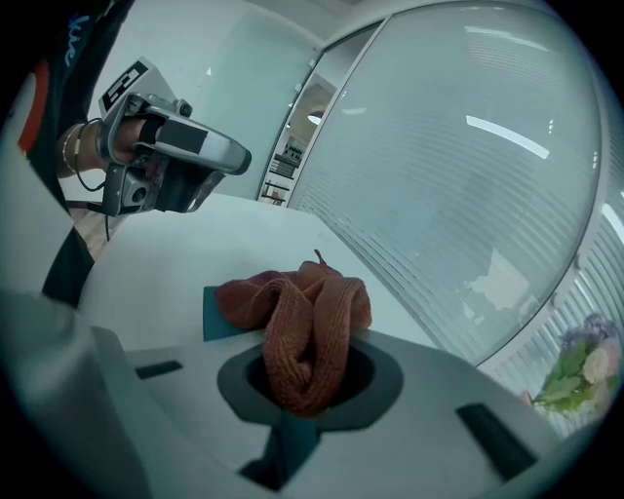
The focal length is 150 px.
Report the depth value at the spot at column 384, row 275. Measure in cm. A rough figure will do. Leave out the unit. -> 41
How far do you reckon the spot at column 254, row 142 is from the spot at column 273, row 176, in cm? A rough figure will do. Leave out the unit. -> 62
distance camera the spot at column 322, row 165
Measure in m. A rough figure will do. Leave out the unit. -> 0.68
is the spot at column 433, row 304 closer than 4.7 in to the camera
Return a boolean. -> False
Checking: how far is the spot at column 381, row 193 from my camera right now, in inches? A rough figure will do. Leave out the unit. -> 17
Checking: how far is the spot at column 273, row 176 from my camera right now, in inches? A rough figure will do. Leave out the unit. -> 74
